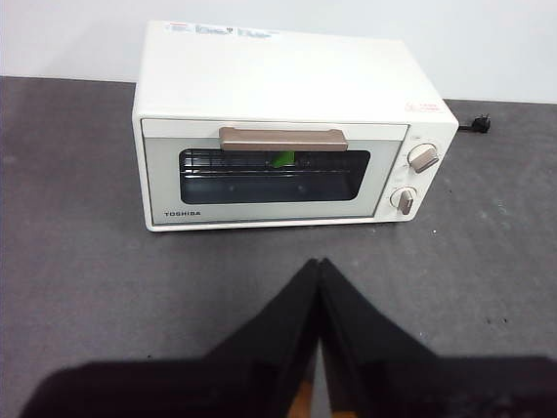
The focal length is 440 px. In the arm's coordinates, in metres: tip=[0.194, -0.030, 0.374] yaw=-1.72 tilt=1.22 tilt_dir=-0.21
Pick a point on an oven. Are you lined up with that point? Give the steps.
Oven: at (292, 136)
Spot straight below the gripper: below the picture
Gap right in the picture: about 0.001 m
Gap up in the picture: about 0.313 m
Picture right, in the arm's axes = (cos(yaw), sin(yaw)) = (cos(-1.72), sin(-1.72)) = (-0.149, -0.989)
Picture up, in the arm's axes = (-sin(yaw), cos(yaw)) = (0.989, -0.149)
Move = gap right * picture right + gap up * picture up = 0.001 * (-0.149, -0.989) + 0.313 * (0.989, -0.149) = (0.309, -0.048) m
New position = tip + move = (0.194, -0.030) + (0.309, -0.048) = (0.503, -0.078) m
Distance to move = sqrt(0.309^2 + (-0.048)^2) = 0.313 m
Lined up (within 0.02 m)? 0.313 >= 0.02, so no
